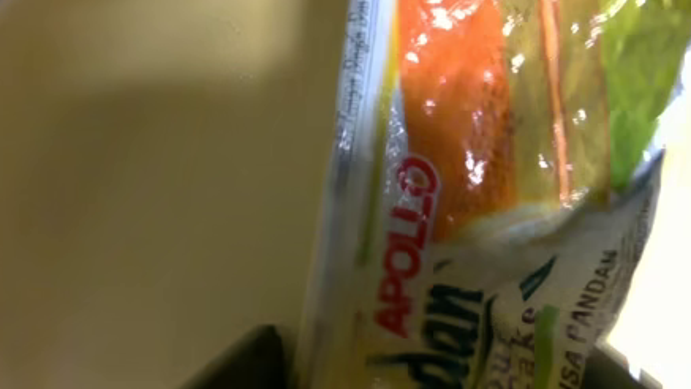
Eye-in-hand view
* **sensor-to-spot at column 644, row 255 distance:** 90 millimetres.
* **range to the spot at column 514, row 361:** 73 millimetres.
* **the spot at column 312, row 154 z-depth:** 96 millimetres.
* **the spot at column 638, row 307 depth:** 91 millimetres.
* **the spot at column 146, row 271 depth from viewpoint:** 105 millimetres.
